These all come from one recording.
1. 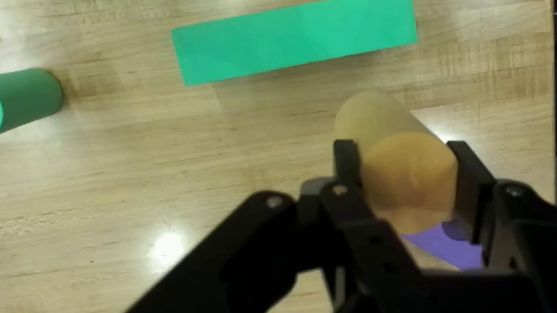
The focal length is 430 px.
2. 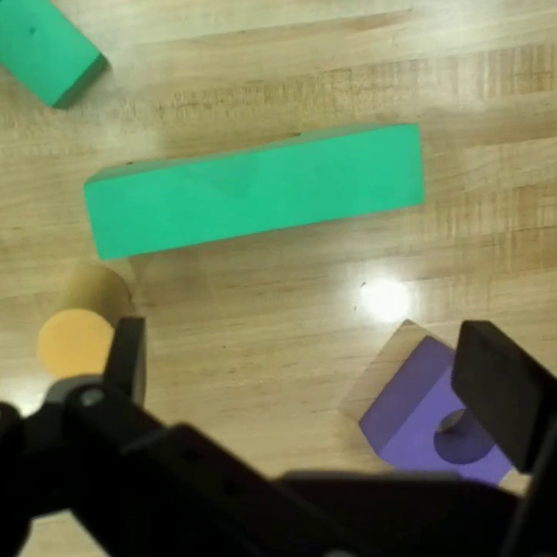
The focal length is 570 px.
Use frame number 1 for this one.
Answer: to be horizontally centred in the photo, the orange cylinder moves left.
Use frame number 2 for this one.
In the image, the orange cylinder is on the left.
